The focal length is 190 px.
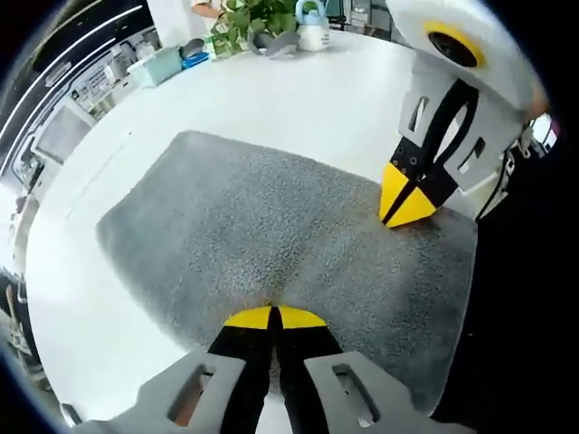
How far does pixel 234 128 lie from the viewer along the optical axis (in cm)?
22.2

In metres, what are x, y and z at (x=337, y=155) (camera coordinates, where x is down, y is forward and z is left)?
(-0.066, 0.183, -0.057)

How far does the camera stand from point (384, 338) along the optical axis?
0.093 meters

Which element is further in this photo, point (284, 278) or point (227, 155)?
point (227, 155)

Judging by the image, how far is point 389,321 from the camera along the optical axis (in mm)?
98

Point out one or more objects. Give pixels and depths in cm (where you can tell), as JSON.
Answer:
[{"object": "white table", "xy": [298, 89], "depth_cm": 26.4}, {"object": "teal box", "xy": [156, 66]}, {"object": "potted plant", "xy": [246, 17]}, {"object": "grey towel", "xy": [270, 226], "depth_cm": 14.4}, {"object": "pale watering can", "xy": [312, 24]}]

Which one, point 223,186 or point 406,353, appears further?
point 223,186

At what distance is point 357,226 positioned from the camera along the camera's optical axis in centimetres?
13.9

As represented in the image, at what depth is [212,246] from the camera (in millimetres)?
141

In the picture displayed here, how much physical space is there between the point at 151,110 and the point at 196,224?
1.304ft

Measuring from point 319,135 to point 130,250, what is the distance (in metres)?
0.239

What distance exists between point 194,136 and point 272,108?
0.115 m

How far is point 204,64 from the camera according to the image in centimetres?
47.1

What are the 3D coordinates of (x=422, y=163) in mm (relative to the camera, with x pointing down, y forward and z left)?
(-38, 98, -93)

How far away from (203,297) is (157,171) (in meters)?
0.174

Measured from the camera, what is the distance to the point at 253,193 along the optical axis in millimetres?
162

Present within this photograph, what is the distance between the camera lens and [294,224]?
0.468 ft

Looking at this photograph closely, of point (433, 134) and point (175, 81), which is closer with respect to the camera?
point (433, 134)
